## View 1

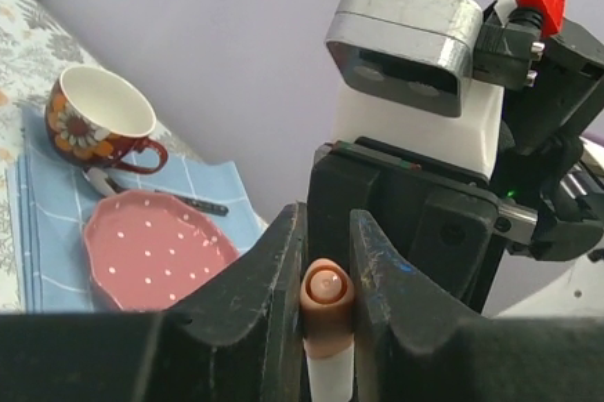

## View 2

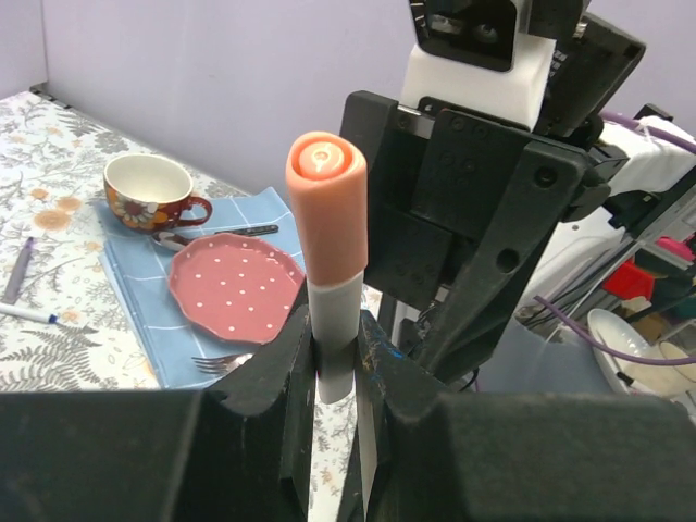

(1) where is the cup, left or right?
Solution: Left.
